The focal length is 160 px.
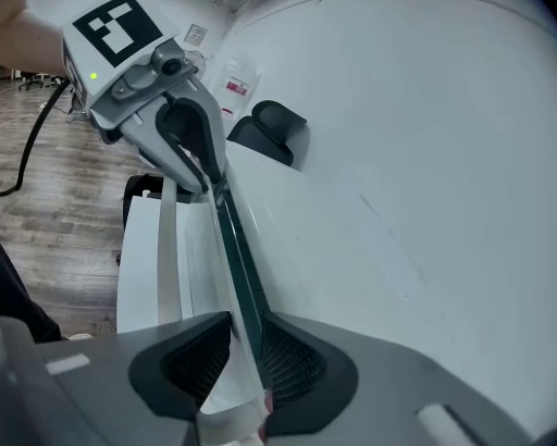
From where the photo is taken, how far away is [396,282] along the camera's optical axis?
41.5cm

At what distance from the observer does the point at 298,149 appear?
759 mm

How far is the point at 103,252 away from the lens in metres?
0.703

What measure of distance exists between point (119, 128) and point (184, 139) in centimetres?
8.0

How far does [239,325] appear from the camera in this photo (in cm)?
9.8

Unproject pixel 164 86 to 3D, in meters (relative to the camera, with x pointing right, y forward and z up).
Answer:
(-0.098, 0.103, 0.129)

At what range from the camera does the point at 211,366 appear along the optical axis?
6.8cm

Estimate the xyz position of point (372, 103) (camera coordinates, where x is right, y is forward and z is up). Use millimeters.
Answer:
(360, 505, 434)

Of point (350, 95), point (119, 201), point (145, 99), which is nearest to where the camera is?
point (145, 99)

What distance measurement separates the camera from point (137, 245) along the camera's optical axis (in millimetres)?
286

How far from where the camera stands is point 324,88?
26.12 inches

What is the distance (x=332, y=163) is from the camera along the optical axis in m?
0.622

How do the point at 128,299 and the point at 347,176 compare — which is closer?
the point at 128,299

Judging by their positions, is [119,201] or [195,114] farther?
[119,201]

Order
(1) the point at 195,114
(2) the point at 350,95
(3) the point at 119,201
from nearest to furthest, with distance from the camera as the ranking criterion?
(1) the point at 195,114 → (2) the point at 350,95 → (3) the point at 119,201

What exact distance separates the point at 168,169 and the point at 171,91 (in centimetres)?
7.8

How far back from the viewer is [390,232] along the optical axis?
0.453 metres

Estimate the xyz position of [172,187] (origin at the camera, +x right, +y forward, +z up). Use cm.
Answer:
(-10.5, 14.1, 3.7)

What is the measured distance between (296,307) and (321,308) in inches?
0.96

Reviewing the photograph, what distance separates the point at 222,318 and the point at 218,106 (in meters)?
0.196

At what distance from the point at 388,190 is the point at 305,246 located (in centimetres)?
45.3

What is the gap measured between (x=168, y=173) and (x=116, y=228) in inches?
51.35

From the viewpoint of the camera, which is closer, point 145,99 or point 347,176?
point 145,99
